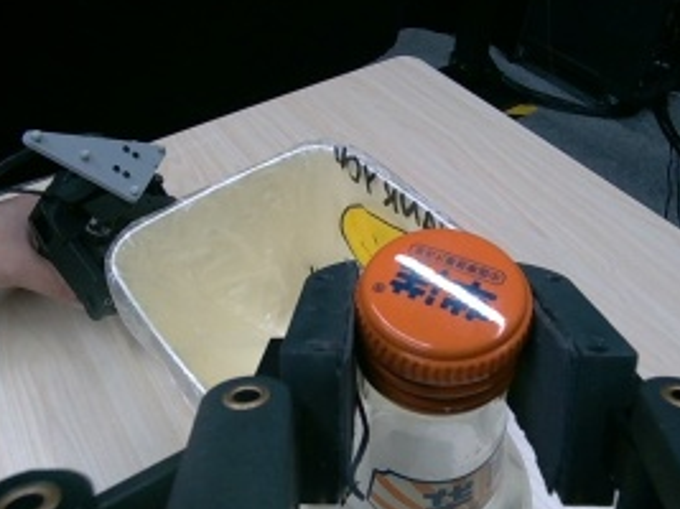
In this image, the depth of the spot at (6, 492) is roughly 0.06 meters.
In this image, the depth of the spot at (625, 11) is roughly 1.55 meters.
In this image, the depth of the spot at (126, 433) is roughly 0.38 meters.
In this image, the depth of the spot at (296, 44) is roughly 1.49 meters.
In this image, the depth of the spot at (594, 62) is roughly 1.69 meters.
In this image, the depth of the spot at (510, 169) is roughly 0.57 meters.
